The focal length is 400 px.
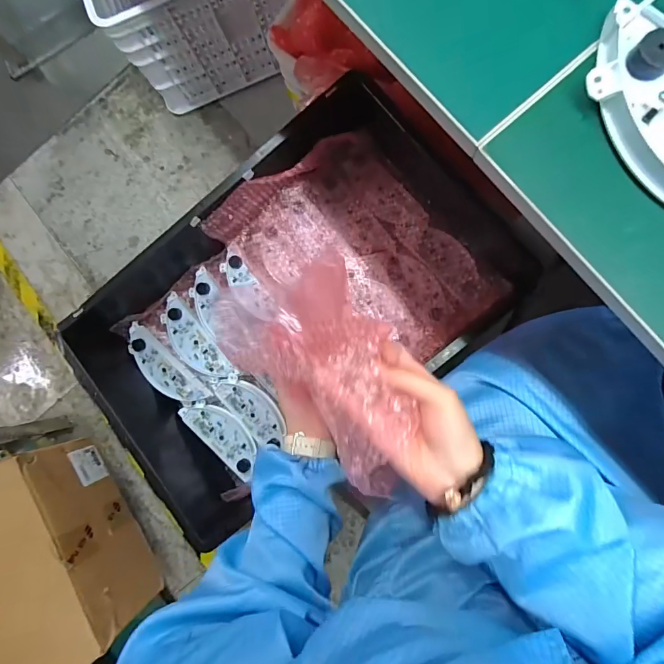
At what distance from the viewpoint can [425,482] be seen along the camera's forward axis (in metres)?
0.296

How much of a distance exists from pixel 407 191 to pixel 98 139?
0.988 meters

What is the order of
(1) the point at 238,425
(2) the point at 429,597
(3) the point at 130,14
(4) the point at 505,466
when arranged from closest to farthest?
(4) the point at 505,466 < (2) the point at 429,597 < (1) the point at 238,425 < (3) the point at 130,14

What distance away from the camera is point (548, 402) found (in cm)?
39.7

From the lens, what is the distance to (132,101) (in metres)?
1.168

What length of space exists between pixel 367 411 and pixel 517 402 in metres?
0.201

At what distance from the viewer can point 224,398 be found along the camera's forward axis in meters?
0.702

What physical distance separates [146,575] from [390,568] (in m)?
0.709

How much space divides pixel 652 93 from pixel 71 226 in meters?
1.329

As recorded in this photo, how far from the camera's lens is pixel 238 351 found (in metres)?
0.665

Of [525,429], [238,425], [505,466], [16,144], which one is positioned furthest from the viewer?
[16,144]

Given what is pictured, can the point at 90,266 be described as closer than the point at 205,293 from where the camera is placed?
No

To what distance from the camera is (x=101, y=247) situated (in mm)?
1151

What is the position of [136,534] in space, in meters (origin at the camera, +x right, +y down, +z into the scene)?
(-0.425, 0.443, 0.877)

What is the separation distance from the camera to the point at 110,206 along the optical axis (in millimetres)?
1143

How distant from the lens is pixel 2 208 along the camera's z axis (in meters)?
1.218

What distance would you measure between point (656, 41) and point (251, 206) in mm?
522

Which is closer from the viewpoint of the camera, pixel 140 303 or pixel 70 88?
pixel 140 303

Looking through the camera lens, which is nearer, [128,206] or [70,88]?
[128,206]

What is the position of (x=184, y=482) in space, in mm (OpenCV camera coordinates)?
(-240, 246, 655)

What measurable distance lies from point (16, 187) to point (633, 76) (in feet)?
4.933

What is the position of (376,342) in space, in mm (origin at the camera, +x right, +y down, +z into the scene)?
(35, 8, 313)

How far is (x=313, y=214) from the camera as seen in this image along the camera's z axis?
68.6 centimetres
